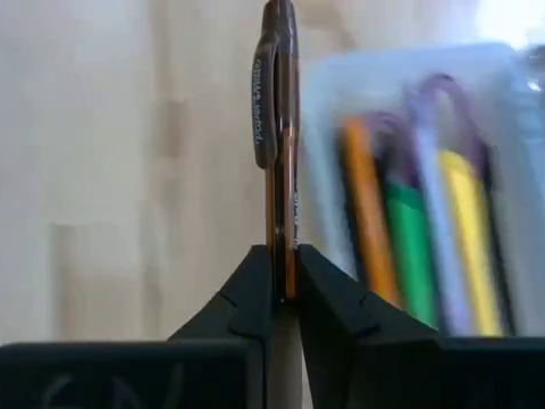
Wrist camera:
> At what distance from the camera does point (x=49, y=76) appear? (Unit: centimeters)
roughly 17.1cm
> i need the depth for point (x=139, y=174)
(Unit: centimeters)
roughly 17.6cm
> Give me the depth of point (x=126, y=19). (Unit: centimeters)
roughly 18.3cm
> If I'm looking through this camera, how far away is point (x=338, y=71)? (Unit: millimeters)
roughly 206mm
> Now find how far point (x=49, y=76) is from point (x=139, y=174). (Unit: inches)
roughly 2.5in
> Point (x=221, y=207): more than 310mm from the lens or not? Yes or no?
no
